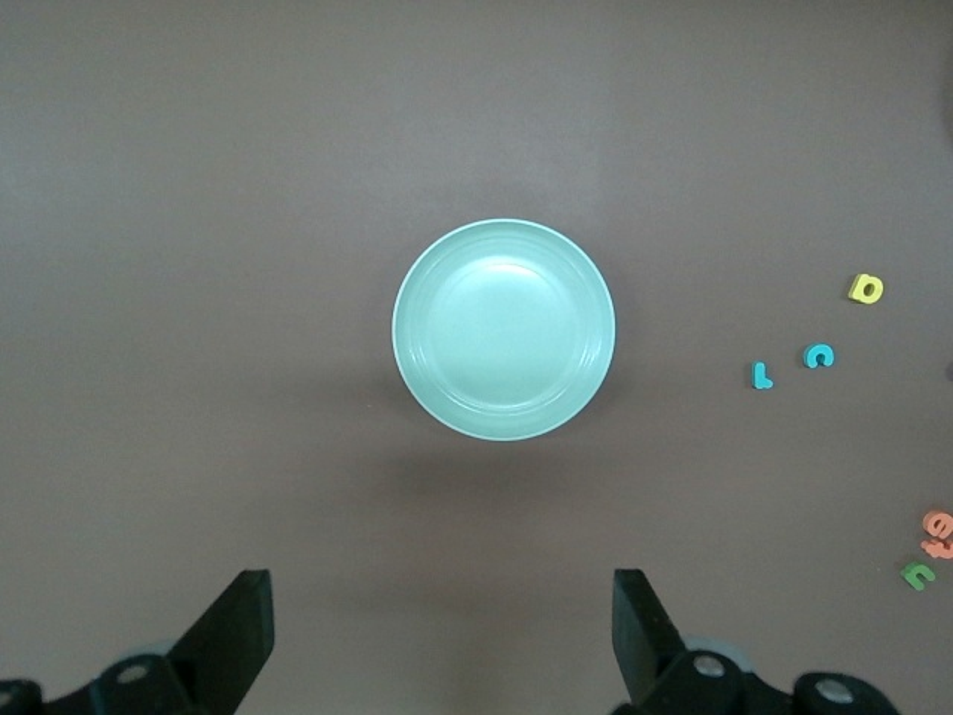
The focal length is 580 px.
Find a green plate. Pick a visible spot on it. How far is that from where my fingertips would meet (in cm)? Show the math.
Where the fingertips would meet: at (444, 582), depth ~ 16.4 cm
Green plate: at (504, 328), depth ~ 53.1 cm
Ahead = object depth - fingertip depth = 53.1 - 16.4 = 36.7 cm
Right of the fingertips ~ 3.1 cm
Down from the fingertips ~ -9.5 cm
Total distance = sqrt(ahead**2 + right**2 + down**2) = sqrt(36.7**2 + 3.1**2 + (-9.5)**2) = 38.0 cm
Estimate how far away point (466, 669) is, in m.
0.594
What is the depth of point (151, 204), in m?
0.522
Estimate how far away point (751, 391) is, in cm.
54.3
